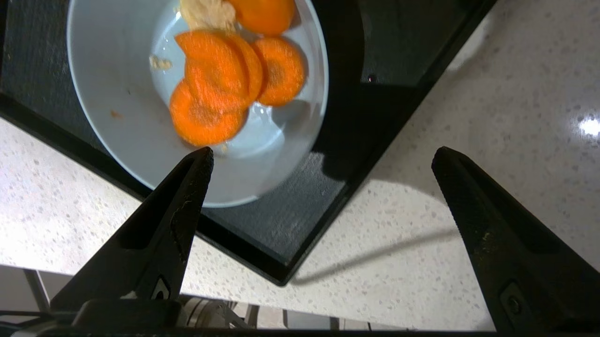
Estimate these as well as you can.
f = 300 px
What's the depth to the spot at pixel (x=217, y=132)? Seen from the camera, the spot at pixel (x=217, y=132) lies at a depth of 17.3 centimetres.
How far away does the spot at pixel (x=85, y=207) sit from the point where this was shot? Along the camera's viewing axis, the spot at pixel (x=85, y=207) is 23.5 centimetres out.
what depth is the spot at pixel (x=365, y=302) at From the lens, the spot at pixel (x=365, y=302) is about 21.9 centimetres away.
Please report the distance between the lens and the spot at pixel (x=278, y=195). The spot at pixel (x=278, y=195) has a depth from the camera of 20.1 centimetres.
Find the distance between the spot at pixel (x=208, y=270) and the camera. Measured from the camera, the spot at pixel (x=208, y=270) is 23.7 centimetres away.
